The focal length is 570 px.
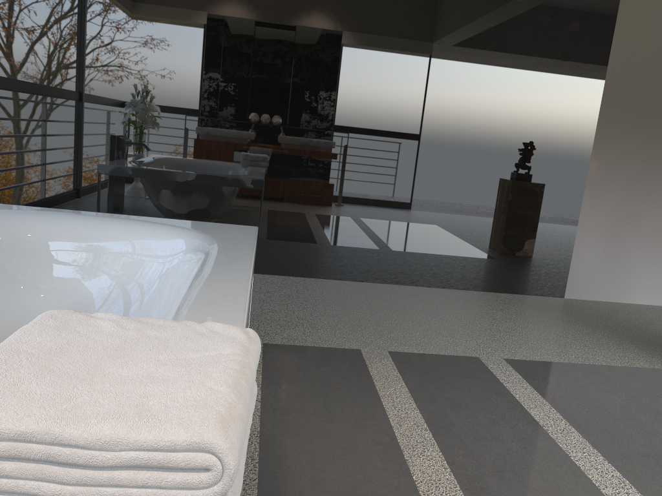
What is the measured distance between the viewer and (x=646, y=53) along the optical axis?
366 centimetres

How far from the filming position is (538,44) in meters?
3.58

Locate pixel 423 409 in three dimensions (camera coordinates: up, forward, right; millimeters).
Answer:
(-593, 2029, 326)

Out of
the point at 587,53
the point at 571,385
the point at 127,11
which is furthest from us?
the point at 587,53

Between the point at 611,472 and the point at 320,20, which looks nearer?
the point at 611,472

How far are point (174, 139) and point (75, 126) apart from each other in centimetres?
57

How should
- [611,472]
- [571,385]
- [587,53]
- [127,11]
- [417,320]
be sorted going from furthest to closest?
[587,53], [127,11], [417,320], [571,385], [611,472]

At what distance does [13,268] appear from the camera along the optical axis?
2.11 meters

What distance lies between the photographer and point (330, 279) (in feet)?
12.2

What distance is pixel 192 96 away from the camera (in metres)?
3.43

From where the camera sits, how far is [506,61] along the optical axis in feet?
11.7

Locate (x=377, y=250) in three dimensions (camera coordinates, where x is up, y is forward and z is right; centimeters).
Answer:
(-6, 373, 30)

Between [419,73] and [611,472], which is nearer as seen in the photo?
[611,472]

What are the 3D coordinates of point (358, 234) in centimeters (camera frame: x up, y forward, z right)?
(5, 369, 18)

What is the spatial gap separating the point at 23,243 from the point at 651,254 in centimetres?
380

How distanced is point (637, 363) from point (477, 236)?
1.29m

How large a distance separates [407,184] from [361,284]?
708 mm

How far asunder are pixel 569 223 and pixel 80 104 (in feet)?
10.4

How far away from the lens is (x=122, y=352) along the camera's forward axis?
69 centimetres

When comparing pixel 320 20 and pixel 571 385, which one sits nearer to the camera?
pixel 571 385

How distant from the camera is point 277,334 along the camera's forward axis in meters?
2.61

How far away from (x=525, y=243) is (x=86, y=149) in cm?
284

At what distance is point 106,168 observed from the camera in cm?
346
